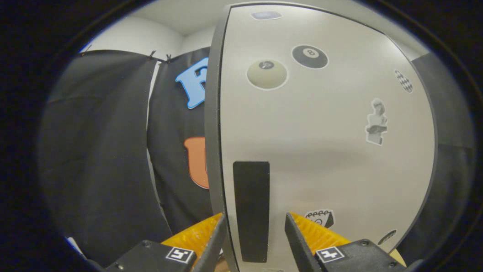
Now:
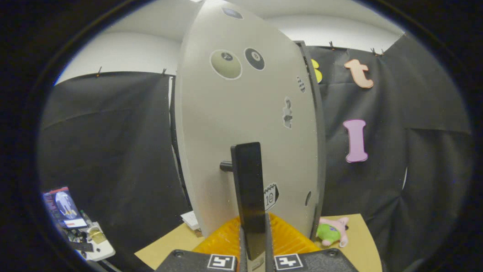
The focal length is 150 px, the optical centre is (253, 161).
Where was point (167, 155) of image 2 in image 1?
[142, 159]
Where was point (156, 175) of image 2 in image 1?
[129, 183]
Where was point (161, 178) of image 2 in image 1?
[135, 186]
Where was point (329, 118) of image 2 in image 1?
hidden
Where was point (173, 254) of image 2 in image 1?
on the gripper
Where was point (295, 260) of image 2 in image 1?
on the gripper
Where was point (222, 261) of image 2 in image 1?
on the gripper
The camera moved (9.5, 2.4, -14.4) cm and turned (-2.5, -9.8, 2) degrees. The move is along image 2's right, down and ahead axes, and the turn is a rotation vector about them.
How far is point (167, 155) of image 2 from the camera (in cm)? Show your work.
In image 1: (142, 159)
Lens distortion: too large to triangulate
Depth by eye ≈ 111.4 cm
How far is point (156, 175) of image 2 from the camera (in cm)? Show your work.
In image 1: (129, 183)
Lens distortion: too large to triangulate
Depth by eye ≈ 103.5 cm
